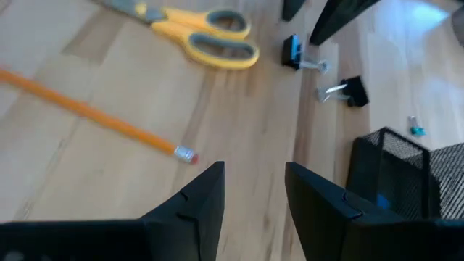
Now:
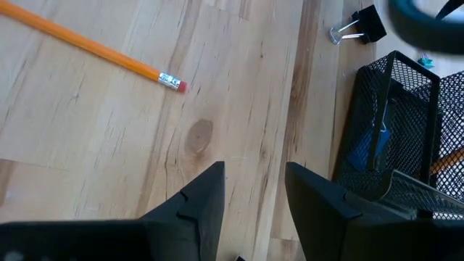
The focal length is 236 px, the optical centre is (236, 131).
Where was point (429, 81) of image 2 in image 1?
[421, 152]
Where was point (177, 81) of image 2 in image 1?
[191, 154]
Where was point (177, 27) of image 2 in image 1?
[192, 106]
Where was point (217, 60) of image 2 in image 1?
[226, 135]
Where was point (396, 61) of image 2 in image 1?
[387, 135]
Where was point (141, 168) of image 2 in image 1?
hidden
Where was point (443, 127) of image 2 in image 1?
[441, 194]
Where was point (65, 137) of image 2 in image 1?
[87, 209]
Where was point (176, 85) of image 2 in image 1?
[189, 158]
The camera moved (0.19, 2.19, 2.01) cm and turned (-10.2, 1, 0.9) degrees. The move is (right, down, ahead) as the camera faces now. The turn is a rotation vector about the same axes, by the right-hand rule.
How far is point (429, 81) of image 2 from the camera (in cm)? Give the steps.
In image 1: (421, 152)
Lens distortion: small
Without the rotation = (421, 152) rotated by (10.2, -1, -0.9) degrees = (415, 107)
Disparity in y = 107 − 81 = 26 px
Pixels from centre = 107 − 131 = -24 px
Depth = (focal length × move down − pixels from centre × move ahead) / disparity = (236 × 2.19 − (-24) × 2.01) / 26 = (516.84 − (-48.24)) / 26 = 565.08 / 26 = 21.7 cm
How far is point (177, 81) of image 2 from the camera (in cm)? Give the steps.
In image 1: (191, 154)
Lens distortion: small
Without the rotation = (191, 154) rotated by (10.2, -1, -0.9) degrees = (187, 113)
Disparity in y = 113 − 81 = 32 px
Pixels from centre = 113 − 131 = -18 px
Depth = (focal length × move down − pixels from centre × move ahead) / disparity = (236 × 2.19 − (-18) × 2.01) / 32 = (516.84 − (-36.18)) / 32 = 553.02 / 32 = 17.3 cm
